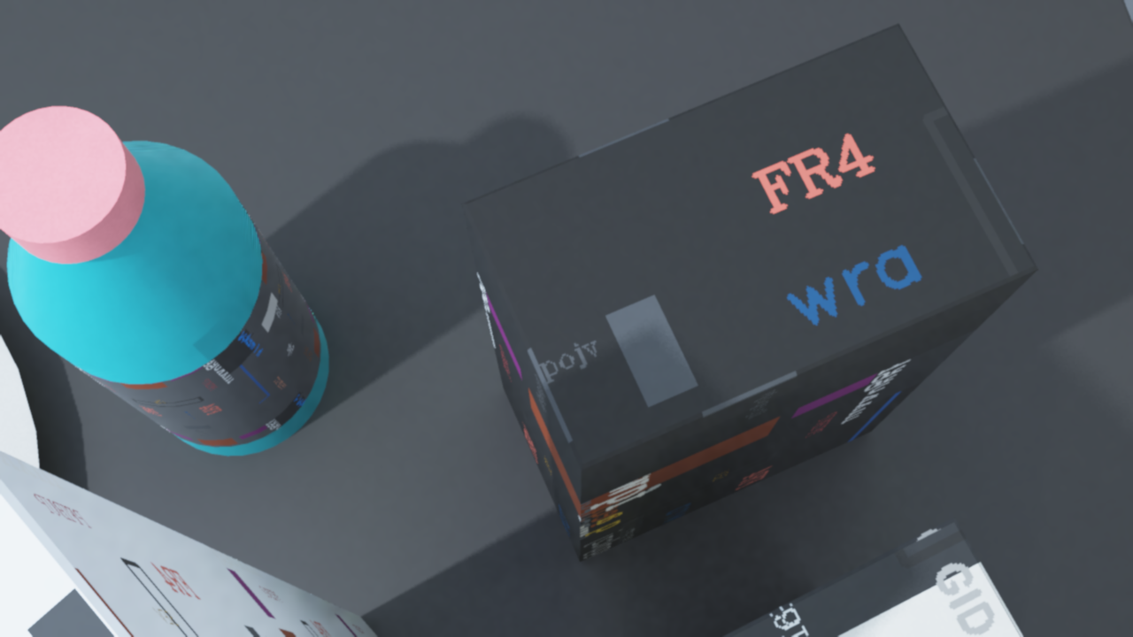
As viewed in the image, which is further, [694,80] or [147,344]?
[694,80]

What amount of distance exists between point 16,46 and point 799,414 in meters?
0.30

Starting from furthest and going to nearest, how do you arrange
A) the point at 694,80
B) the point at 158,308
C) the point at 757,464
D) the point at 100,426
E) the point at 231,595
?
the point at 694,80
the point at 100,426
the point at 757,464
the point at 158,308
the point at 231,595

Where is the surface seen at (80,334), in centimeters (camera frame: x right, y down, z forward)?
(-11.0, 0.4, 31.2)

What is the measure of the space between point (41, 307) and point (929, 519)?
10.32 inches

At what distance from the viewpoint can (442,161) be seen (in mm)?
454

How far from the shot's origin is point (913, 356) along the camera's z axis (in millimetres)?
310

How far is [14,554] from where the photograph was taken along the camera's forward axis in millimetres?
141

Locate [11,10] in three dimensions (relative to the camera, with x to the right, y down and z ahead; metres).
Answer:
(-0.190, -0.106, 0.470)

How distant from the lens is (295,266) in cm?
44.4

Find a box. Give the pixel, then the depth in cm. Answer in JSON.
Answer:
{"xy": [738, 285], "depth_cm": 27.0}

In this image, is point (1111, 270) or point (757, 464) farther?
point (1111, 270)

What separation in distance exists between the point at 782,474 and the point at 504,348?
0.13m

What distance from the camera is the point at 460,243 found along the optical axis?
44.6 cm

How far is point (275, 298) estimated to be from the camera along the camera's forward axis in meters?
0.36

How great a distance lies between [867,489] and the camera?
42.2cm

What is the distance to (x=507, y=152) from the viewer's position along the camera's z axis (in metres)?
0.45

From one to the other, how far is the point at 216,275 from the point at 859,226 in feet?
0.48
